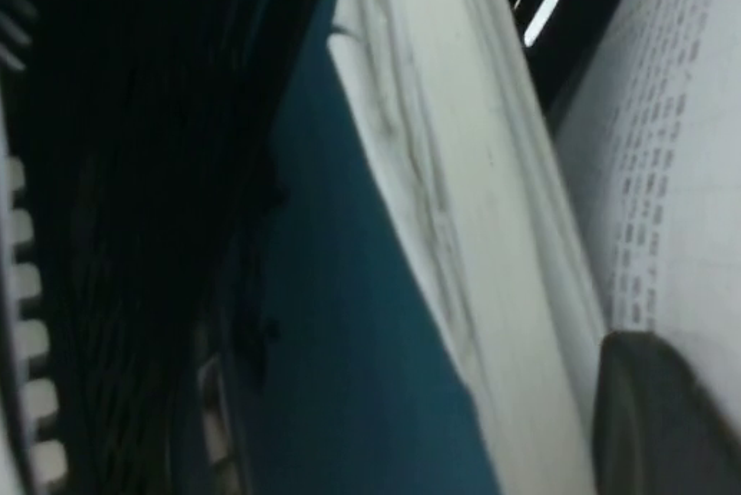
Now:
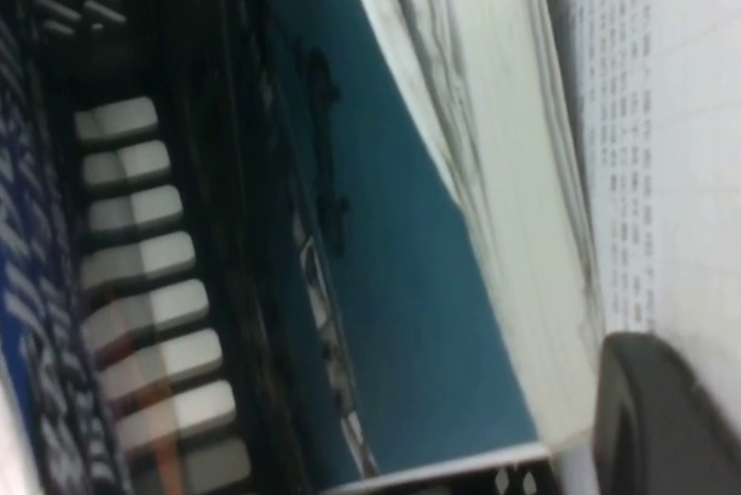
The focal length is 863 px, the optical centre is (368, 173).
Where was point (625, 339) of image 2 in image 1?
on the gripper
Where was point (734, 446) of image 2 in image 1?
on the gripper
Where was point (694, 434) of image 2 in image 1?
on the gripper
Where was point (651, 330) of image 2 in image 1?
moved
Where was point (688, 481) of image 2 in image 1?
on the gripper
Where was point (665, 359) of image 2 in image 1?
on the gripper
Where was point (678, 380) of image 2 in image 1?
on the gripper
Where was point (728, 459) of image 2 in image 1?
on the gripper
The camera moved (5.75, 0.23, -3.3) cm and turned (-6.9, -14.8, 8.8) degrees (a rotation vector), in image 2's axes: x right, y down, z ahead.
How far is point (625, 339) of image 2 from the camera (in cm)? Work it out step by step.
Same point in image 1: it moves with the camera, so can't triangulate
Estimated depth ≈ 10.8 cm
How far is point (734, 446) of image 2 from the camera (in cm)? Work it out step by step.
Same point in image 1: it moves with the camera, so can't triangulate
Estimated depth ≈ 8.4 cm
